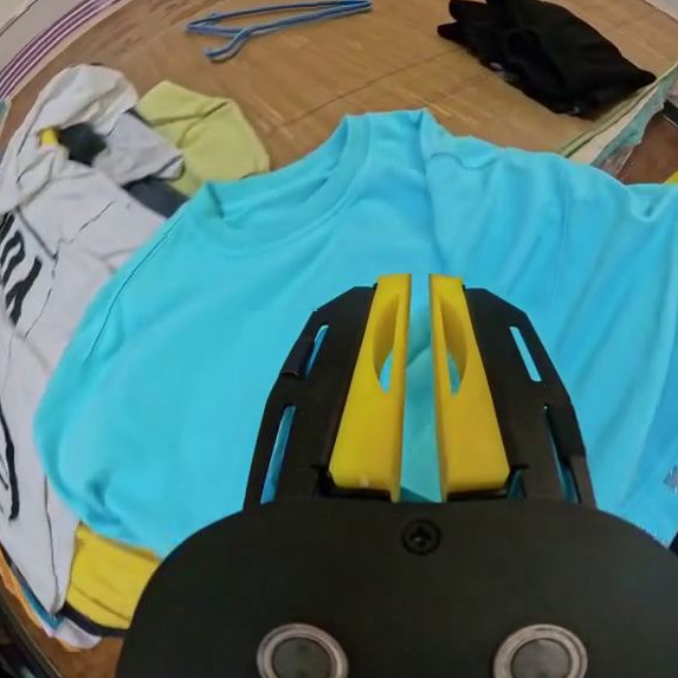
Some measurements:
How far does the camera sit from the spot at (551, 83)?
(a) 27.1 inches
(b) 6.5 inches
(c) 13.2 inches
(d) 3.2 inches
c
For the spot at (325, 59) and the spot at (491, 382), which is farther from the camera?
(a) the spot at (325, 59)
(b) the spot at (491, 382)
a
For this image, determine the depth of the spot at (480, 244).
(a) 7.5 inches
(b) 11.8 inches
b
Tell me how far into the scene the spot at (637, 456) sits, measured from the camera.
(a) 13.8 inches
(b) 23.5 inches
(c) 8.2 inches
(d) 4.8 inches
c
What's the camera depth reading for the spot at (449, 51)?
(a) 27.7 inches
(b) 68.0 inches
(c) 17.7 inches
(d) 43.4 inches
c
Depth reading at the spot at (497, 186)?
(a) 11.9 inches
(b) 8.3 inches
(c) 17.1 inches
a
